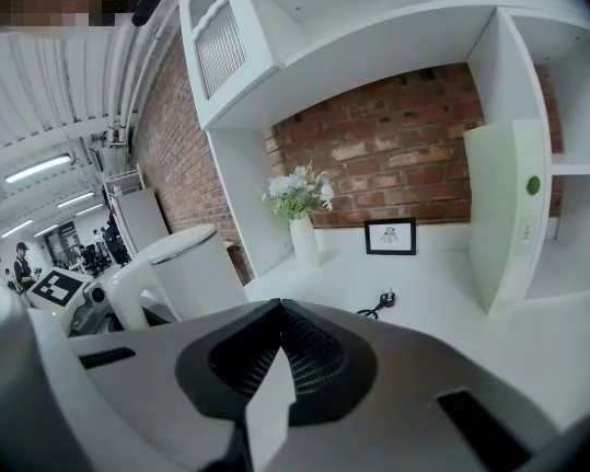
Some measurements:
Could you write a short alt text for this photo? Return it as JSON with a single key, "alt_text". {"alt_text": "Wide-angle view past a robot gripper to a white desk and shelves with flowers and a small framed picture, with an open workspace to the left."}
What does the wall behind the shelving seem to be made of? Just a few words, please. Reddish-brown bricks
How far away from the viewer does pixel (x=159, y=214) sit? 69.3 inches
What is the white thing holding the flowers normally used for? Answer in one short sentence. It is a vase, used for holding and displaying flowers.
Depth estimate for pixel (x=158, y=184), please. 64.3 inches
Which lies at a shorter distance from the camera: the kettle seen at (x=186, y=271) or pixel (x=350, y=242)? the kettle seen at (x=186, y=271)
